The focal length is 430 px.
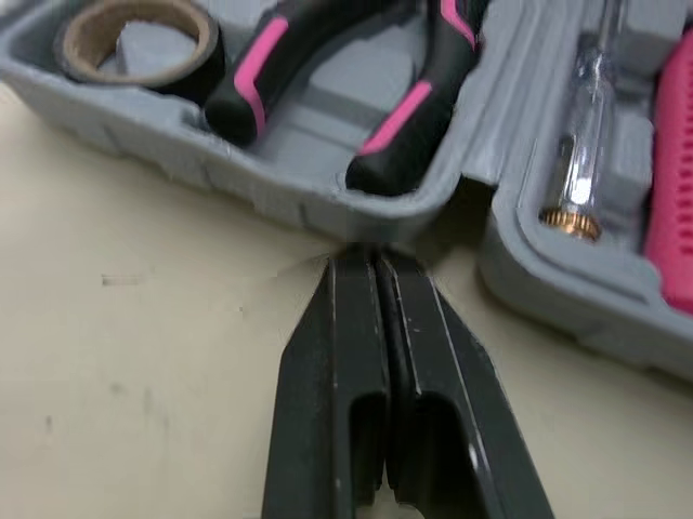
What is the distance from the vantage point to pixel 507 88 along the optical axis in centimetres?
10.7

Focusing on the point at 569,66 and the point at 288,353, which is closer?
the point at 288,353

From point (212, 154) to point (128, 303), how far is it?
1.65 inches

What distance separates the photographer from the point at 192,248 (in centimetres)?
10.4

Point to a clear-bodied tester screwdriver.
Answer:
(579, 130)

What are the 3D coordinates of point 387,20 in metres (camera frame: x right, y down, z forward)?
(0.012, -0.072, 0.128)

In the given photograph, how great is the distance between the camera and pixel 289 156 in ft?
0.358

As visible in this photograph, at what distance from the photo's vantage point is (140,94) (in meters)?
0.096

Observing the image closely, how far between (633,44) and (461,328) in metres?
0.110

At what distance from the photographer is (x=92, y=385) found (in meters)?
0.094

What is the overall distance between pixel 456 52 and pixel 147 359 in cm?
10.6

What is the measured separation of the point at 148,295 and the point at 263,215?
0.033 m

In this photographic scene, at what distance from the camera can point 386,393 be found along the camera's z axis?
5.7 cm

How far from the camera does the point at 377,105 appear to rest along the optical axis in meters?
0.109

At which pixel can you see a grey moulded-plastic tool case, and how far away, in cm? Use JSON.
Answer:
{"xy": [271, 183], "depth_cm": 8.7}

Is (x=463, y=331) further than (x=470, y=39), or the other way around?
(x=470, y=39)

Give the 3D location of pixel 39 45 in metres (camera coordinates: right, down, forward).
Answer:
(-0.079, -0.054, 0.108)

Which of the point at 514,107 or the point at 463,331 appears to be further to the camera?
the point at 514,107

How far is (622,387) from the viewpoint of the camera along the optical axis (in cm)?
9.1
